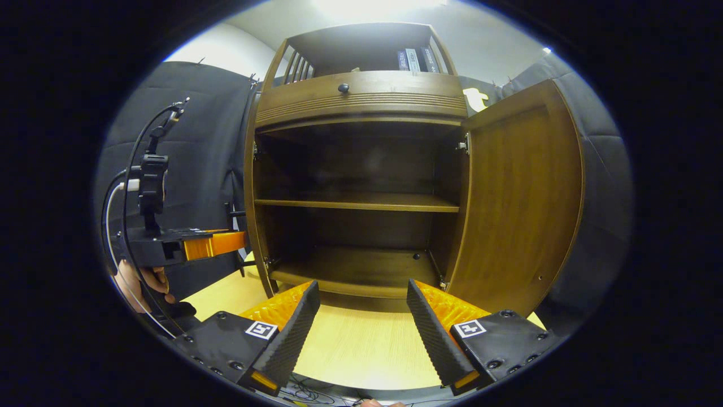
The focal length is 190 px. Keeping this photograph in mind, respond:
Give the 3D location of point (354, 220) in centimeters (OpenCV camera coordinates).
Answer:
(-3.6, 6.0, 77.2)

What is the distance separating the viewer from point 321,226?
803 millimetres

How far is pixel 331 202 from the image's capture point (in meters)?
0.406

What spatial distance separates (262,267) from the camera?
479 millimetres

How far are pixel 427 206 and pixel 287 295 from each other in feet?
1.110

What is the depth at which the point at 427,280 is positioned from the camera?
1.666 feet

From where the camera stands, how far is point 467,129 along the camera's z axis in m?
0.303

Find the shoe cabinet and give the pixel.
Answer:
(361, 102)

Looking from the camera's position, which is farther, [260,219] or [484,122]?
[260,219]

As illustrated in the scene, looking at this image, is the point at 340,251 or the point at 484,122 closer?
the point at 484,122

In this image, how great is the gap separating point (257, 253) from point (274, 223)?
13.4 cm

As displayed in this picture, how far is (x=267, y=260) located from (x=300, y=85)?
0.595 m

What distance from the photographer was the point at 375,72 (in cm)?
31.9

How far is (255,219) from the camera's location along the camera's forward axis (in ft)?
1.463

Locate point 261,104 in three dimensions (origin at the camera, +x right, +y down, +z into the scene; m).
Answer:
(-0.282, -0.325, 0.363)

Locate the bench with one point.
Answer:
(361, 350)

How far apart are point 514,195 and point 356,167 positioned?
24.03 inches

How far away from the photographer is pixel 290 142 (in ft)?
1.943

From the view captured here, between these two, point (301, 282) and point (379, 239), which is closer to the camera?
point (301, 282)
